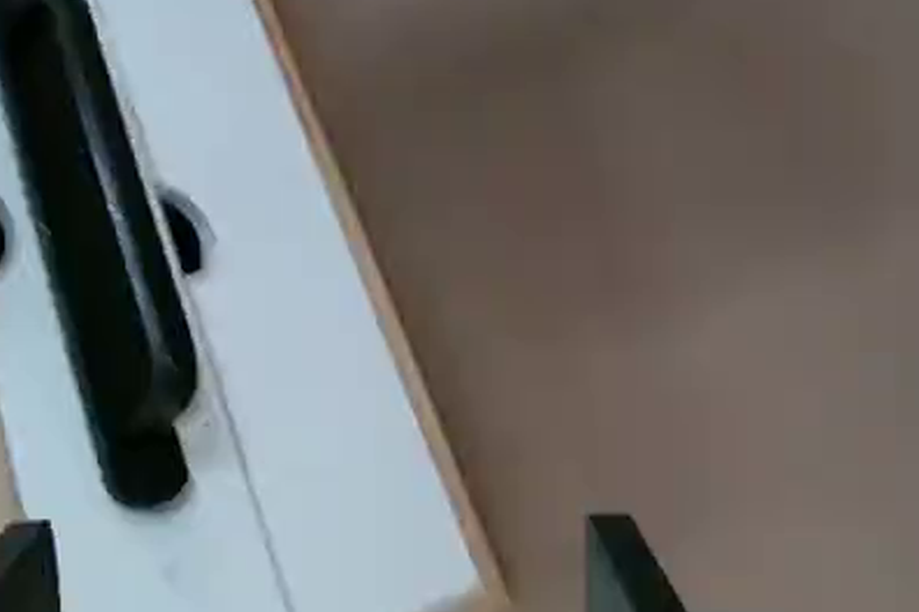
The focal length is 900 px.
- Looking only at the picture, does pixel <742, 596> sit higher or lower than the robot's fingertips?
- In the picture, pixel <742, 596> appears lower than the robot's fingertips.
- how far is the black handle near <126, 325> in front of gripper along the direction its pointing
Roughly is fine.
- Along the gripper's pointing direction, the black handle near <126, 325> lies ahead of the fingertips by 12 centimeters.
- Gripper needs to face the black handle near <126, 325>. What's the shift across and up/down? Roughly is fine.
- To line the gripper up with the black handle near <126, 325>, it should move 7 centimeters left and 0 centimeters up.
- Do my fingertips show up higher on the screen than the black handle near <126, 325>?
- No.
